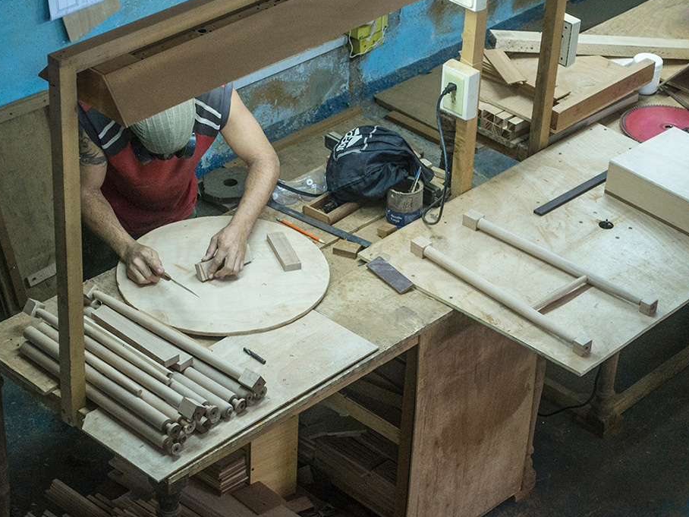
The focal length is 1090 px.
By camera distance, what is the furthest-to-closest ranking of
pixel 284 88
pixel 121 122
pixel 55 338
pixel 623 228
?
pixel 284 88 > pixel 623 228 > pixel 55 338 > pixel 121 122

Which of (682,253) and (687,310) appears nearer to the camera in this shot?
(682,253)

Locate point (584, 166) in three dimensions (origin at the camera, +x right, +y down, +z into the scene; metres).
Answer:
(0.94, -0.36, 4.29)

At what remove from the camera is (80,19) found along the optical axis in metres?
5.34

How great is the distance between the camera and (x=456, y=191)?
13.6 feet

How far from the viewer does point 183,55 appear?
2.71m

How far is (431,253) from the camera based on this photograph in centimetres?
377

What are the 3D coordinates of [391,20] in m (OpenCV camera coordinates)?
(0.30, -1.49, 6.88)

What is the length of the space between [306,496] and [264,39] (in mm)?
2043

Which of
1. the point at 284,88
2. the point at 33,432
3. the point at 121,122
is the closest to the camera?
the point at 121,122

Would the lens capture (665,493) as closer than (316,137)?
Yes

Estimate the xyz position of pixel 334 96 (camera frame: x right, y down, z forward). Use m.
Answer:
(-0.06, -1.01, 6.86)

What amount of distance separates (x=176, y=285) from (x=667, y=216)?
5.82ft

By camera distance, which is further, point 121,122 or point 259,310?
point 259,310

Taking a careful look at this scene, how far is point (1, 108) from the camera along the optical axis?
5.12 meters

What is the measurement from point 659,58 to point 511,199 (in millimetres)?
1167

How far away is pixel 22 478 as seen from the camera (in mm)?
4609

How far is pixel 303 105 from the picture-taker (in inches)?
262

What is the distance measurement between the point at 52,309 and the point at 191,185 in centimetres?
133

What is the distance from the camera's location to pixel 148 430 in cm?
300

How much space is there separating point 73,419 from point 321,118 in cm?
397

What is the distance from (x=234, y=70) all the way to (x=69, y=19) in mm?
2756

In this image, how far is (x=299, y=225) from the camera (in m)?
4.05
